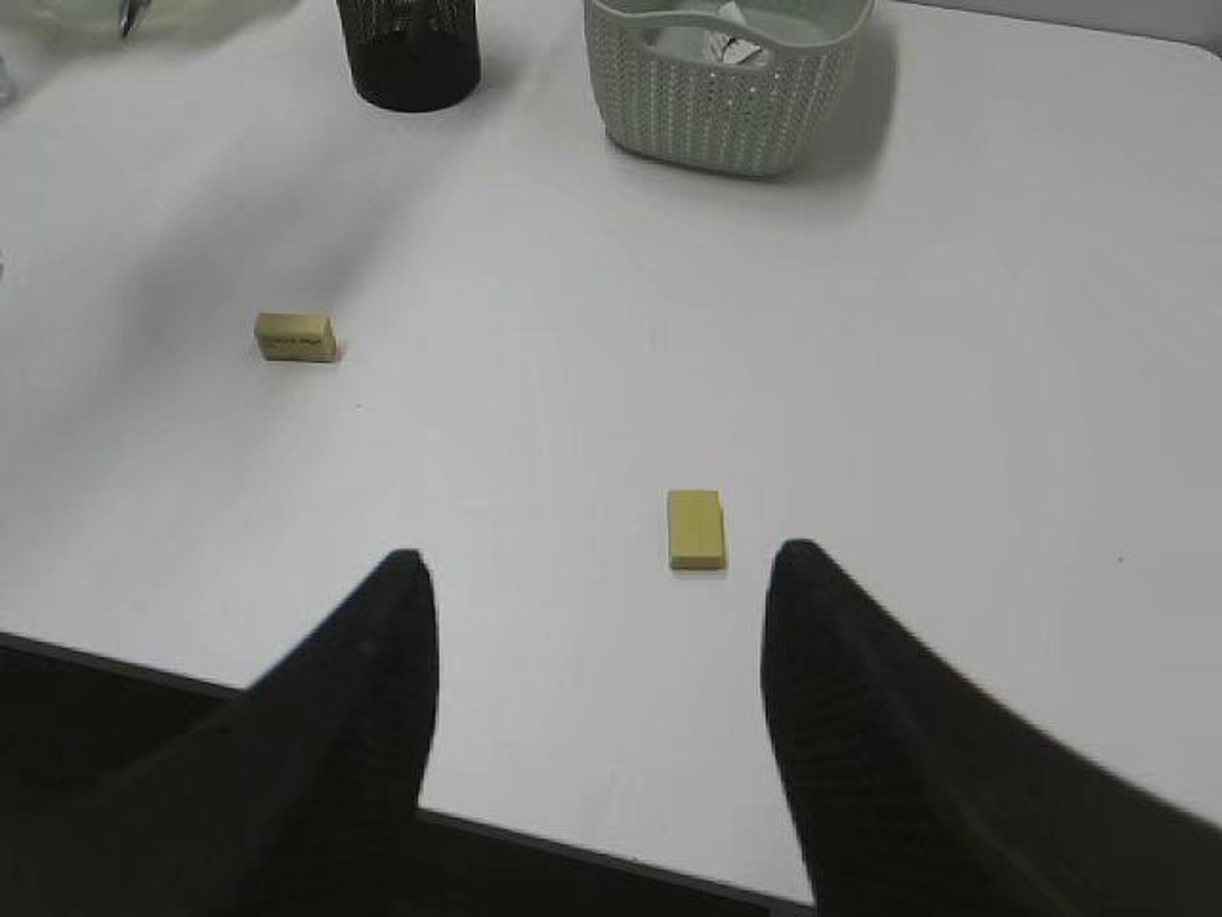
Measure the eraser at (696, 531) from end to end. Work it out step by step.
Physical size ≈ 3.2 cm
Endpoints: (696, 491), (696, 568)
Size in the image = 568 - 491 = 77 px
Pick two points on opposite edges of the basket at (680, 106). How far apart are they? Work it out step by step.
Physical size ≈ 13.2 cm
Endpoints: (594, 87), (842, 87)
Size in the image = 842 - 594 = 248 px
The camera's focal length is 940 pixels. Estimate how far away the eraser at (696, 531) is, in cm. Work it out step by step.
Depth = focal length × physical size / size in the image = 940 × 3.2 / 77 = 39.1 cm
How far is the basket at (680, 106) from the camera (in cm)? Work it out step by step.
Depth = focal length × physical size / size in the image = 940 × 13.2 / 248 = 50.0 cm
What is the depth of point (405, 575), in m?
0.107
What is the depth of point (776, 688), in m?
0.116
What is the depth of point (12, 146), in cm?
52.7
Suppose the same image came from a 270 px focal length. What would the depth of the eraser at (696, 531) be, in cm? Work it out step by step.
Depth = focal length × physical size / size in the image = 270 × 3.2 / 77 = 11.2 cm
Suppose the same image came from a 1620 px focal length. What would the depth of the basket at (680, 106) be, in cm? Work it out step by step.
Depth = focal length × physical size / size in the image = 1620 × 13.2 / 248 = 86.2 cm
